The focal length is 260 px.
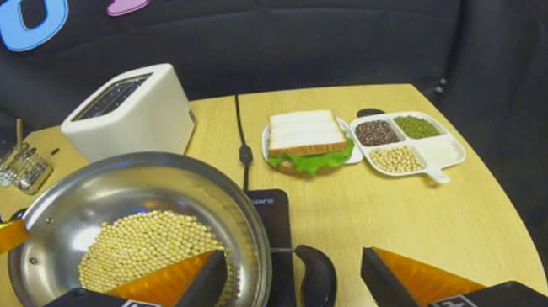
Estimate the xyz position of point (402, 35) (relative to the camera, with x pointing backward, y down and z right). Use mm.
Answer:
(-539, -367, 332)

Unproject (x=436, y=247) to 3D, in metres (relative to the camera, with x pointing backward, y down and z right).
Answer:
(-0.214, 0.113, 0.174)

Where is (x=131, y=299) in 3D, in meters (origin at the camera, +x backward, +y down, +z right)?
(-0.075, 0.067, -0.062)

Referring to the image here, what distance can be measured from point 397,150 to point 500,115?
53.9cm

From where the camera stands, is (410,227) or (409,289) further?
(410,227)

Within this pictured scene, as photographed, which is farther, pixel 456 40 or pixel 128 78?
pixel 456 40

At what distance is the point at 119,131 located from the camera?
0.26 meters

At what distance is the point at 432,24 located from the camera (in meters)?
0.50

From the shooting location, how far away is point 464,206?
24.7 centimetres

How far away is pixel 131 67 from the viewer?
597mm

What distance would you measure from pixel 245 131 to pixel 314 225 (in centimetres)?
20.8

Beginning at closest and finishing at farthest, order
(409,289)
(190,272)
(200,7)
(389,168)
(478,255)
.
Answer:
(409,289) < (190,272) < (478,255) < (389,168) < (200,7)

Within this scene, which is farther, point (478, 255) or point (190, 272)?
point (478, 255)

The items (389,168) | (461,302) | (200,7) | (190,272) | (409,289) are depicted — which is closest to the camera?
(461,302)

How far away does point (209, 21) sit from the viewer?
0.52 meters

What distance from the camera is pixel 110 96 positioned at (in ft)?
0.97

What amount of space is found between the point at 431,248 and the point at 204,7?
0.67 metres

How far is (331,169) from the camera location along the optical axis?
1.042ft

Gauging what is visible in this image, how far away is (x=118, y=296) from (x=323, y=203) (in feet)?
0.79

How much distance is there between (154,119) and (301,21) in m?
0.44

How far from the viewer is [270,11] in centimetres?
50.7

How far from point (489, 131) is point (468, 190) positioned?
1.686 ft

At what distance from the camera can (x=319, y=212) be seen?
0.888 ft
